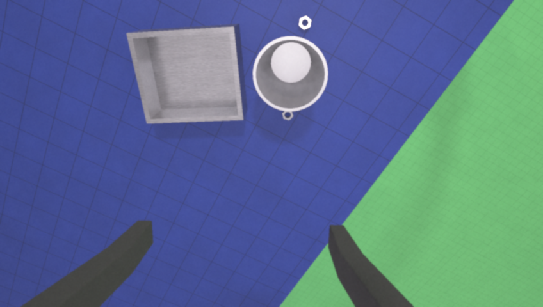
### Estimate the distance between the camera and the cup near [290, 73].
43.2 centimeters

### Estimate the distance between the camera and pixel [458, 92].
114.1 centimeters

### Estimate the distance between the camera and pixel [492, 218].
133.6 centimeters

